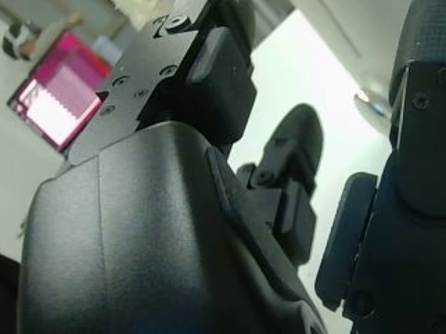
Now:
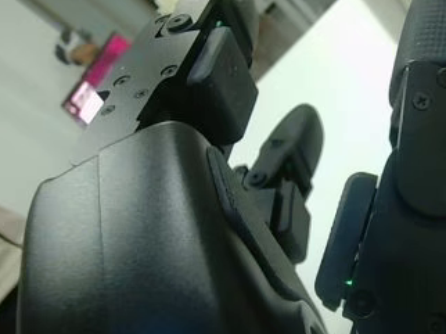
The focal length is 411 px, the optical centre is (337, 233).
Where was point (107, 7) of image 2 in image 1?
[61, 2]
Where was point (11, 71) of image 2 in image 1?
out of view
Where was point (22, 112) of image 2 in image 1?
out of view
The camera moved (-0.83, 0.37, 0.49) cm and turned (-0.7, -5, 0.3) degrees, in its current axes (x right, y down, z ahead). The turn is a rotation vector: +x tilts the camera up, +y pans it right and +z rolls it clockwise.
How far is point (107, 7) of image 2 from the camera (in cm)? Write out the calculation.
Same point in image 1: (61, 2)
Lens distortion: small
With the camera's turn undone = (61, 2) rotated by (0.7, 5, -0.3) degrees = (108, 9)
Shift in y = 9 − 7 = 2 px, too small to triangulate
Depth ≈ 222.2 cm
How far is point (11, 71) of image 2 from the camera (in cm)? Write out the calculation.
Same point in image 1: out of view, so can't triangulate
Depth ≈ 161.0 cm
